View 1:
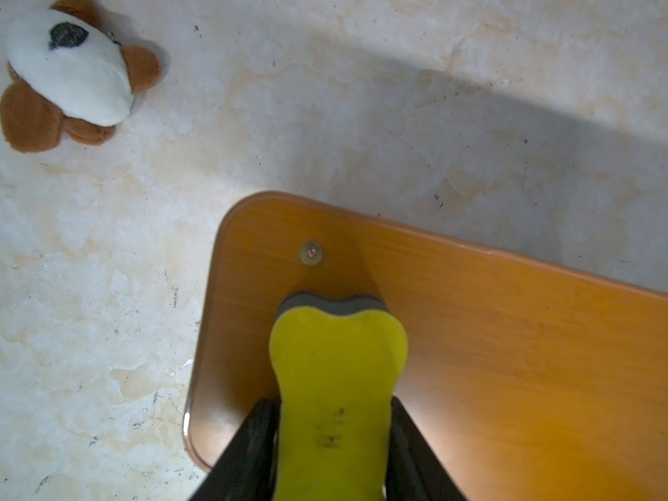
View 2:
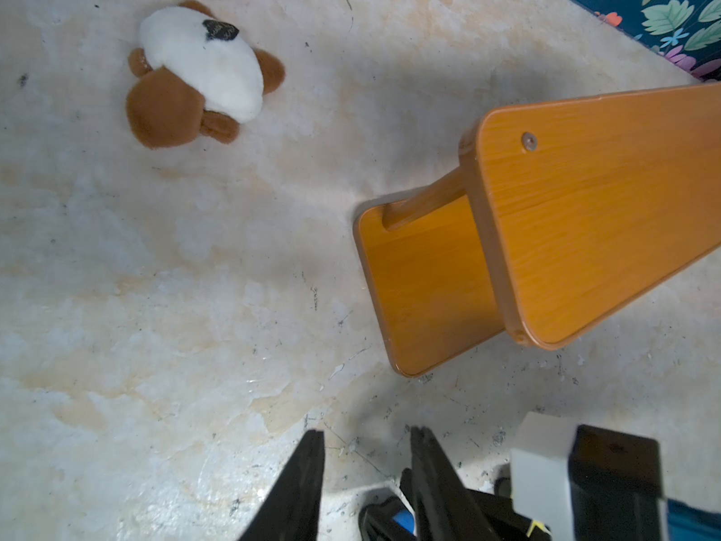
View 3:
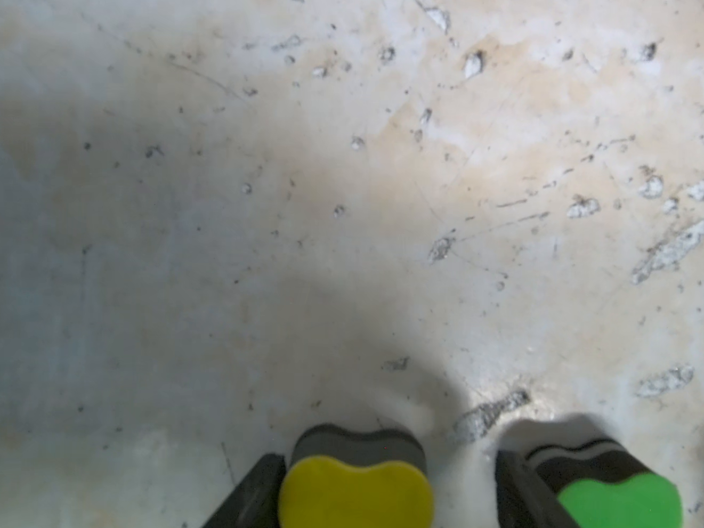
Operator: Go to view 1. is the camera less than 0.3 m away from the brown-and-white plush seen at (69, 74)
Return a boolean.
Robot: true
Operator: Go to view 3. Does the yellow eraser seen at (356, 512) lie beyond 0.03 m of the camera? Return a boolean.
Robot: true
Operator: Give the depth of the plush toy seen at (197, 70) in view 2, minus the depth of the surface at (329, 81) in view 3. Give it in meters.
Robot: 0.087 m
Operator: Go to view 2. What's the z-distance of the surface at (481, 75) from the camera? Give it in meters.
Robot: 0.324 m
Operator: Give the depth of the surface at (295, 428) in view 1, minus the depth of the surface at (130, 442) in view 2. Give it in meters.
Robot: -0.116 m
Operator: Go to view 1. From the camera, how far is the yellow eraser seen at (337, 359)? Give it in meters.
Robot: 0.073 m
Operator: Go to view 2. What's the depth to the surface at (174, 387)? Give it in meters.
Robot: 0.197 m
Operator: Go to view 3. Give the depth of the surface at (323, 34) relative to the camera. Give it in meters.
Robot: 0.102 m
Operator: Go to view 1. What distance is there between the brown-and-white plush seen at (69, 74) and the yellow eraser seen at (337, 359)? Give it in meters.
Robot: 0.240 m
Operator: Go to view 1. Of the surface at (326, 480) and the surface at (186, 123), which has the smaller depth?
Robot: the surface at (326, 480)
